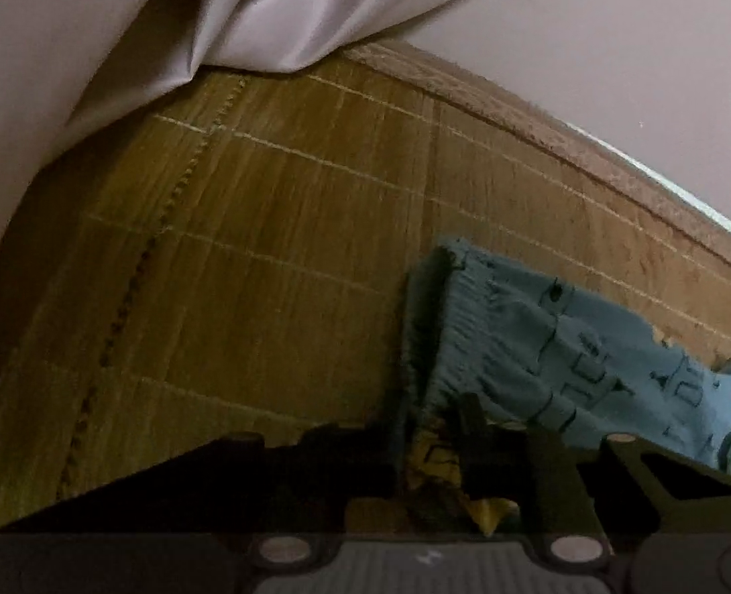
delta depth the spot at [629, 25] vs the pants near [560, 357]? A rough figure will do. 80 millimeters.
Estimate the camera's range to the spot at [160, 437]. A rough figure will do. 138 millimeters.
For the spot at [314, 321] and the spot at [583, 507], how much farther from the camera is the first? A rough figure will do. 112 millimeters.
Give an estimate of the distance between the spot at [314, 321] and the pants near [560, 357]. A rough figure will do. 104 millimeters.
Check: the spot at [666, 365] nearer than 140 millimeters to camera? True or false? False.
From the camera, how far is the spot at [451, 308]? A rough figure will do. 184 millimeters.
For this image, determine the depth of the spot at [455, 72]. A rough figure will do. 303 millimeters.
